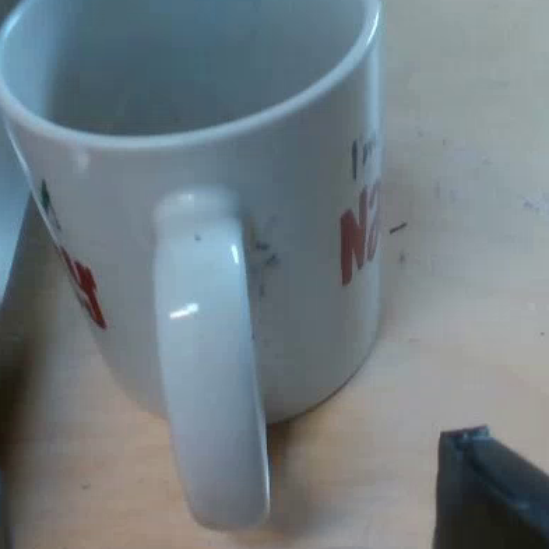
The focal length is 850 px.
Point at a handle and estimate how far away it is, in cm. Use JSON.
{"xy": [215, 373], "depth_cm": 14.8}
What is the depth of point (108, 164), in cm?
15.9
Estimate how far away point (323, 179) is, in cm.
16.9
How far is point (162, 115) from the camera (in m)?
0.223
